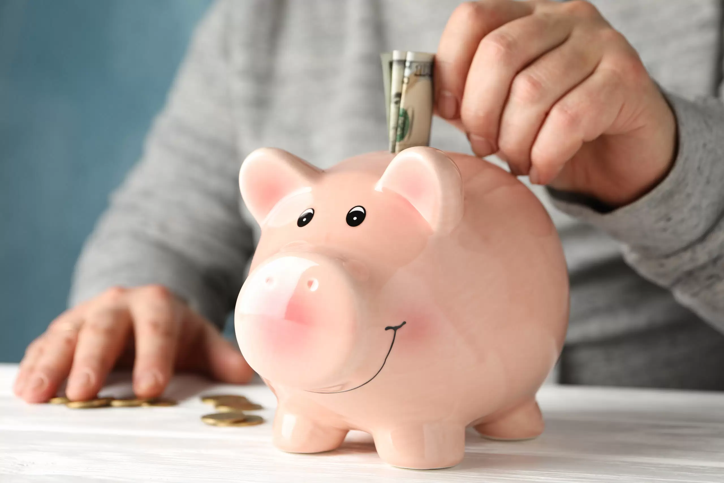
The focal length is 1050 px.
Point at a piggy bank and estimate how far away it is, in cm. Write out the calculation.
Position in the image: (400, 300)
Opposite edges: (243, 199), (547, 373)
Apparent span = √((547 − 243)² + (373 − 199)²) = 350 px
Real span ≈ 16.5 cm
Depth = focal length × real span / apparent span = 1050 × 16.5 / 350 = 49.5 cm
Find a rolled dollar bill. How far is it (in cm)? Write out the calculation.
Position in the image: (395, 93)
Opposite edges: (391, 152), (399, 50)
Apparent span = √((399 − 391)² + (152 − 50)²) = 102 px
Real span ≈ 5.3 cm
Depth = focal length × real span / apparent span = 1050 × 5.3 / 102 = 54.6 cm
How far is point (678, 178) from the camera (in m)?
0.626
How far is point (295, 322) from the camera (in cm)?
46.2
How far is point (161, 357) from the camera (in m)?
0.672
